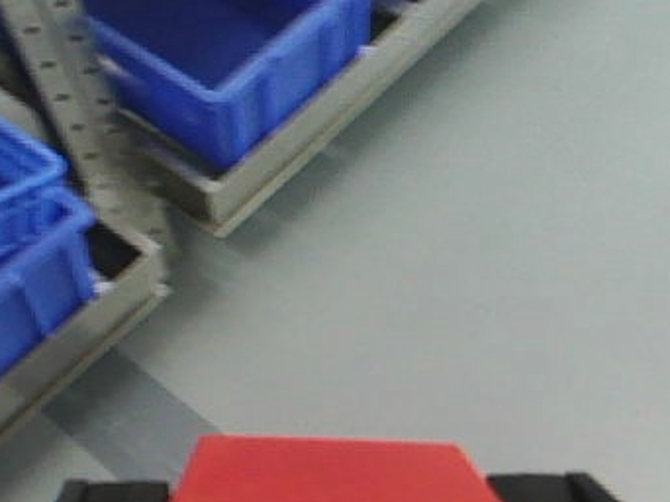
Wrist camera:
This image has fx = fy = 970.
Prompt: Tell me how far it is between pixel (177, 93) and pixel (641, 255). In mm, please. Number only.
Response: 750

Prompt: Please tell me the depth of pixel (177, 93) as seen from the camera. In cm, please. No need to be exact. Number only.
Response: 123

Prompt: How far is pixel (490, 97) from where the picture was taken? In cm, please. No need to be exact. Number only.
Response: 168

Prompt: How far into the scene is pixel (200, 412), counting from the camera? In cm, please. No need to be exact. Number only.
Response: 134

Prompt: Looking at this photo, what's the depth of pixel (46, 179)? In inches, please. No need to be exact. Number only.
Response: 40

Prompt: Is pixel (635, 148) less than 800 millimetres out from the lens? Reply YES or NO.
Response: NO.

